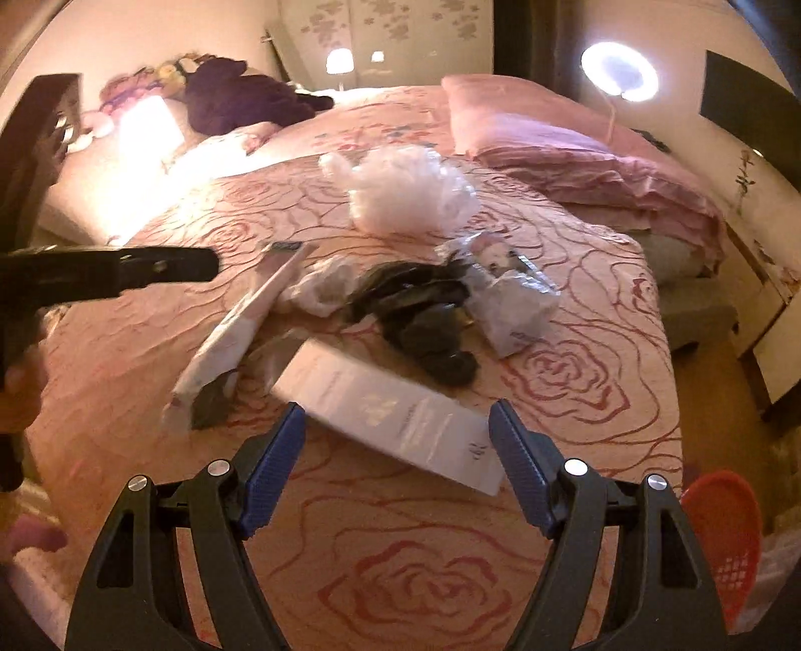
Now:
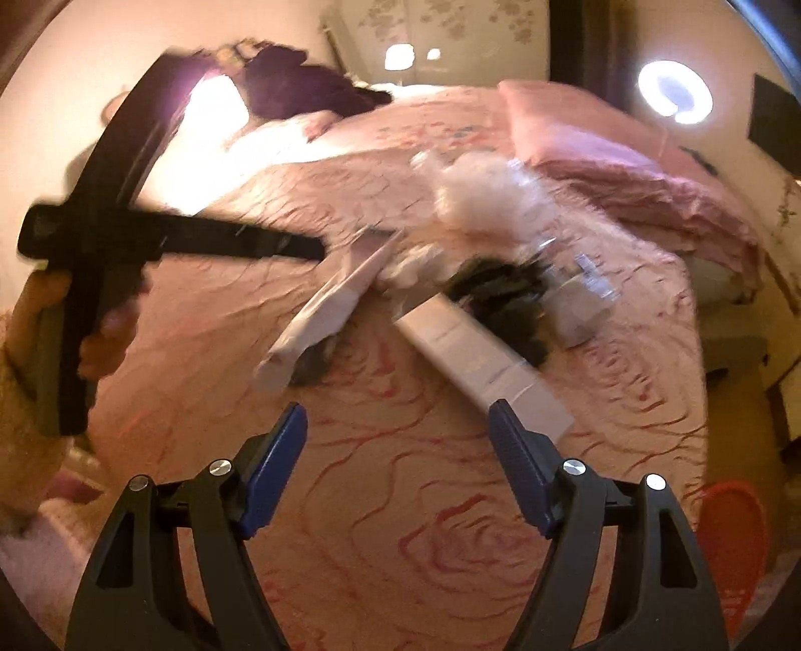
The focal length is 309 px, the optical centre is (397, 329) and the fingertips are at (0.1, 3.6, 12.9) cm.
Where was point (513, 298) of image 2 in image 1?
[419, 312]
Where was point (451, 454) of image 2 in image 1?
[366, 496]
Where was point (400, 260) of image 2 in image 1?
[303, 277]
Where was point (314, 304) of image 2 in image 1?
[213, 337]
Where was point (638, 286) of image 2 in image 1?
[587, 275]
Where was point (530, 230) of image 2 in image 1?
[454, 225]
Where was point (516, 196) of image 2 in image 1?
[433, 190]
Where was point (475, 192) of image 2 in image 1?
[386, 190]
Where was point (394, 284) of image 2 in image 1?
[296, 304]
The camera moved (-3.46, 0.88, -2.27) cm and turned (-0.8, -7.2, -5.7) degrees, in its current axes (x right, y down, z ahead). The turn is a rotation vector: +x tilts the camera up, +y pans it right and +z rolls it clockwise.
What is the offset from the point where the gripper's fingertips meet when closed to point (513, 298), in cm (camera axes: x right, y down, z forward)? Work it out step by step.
Same point in image 1: (419, 312)
Lens distortion: too large to triangulate
Depth ≈ 16.6 cm
Right of the camera ≈ 6.6 cm
Down from the camera ≈ -1.7 cm
Offset = (right, down, depth) − fingertips = (6.6, -1.7, 16.6) − (0.1, 3.6, 12.9) = (6.5, -5.3, 3.7) cm
Between the fingers? no
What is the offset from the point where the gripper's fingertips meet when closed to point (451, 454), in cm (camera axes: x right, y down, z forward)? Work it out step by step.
Same point in image 1: (366, 496)
Lens distortion: too large to triangulate
Depth ≈ 15.1 cm
Right of the camera ≈ 2.8 cm
Down from the camera ≈ 6.5 cm
Offset = (right, down, depth) − fingertips = (2.8, 6.5, 15.1) − (0.1, 3.6, 12.9) = (2.7, 2.9, 2.2) cm
Between the fingers? no
